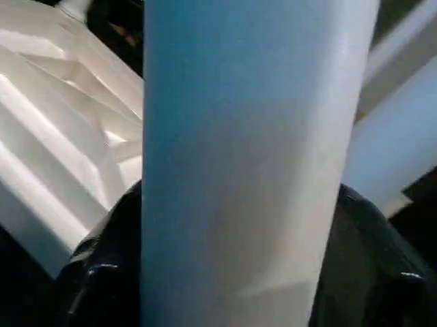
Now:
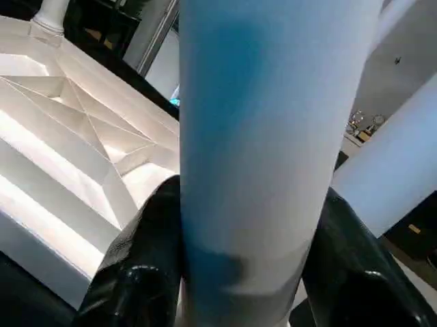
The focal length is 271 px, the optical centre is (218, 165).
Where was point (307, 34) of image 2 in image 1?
out of view
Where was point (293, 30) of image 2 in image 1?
out of view
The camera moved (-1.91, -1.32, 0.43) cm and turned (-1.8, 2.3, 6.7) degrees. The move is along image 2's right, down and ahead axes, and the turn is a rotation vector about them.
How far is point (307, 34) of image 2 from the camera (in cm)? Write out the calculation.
Match in image 1: out of view, so can't triangulate
Depth ≈ 5.0 cm
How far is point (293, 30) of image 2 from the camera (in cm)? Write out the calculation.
Match in image 1: out of view, so can't triangulate
Depth ≈ 4.9 cm
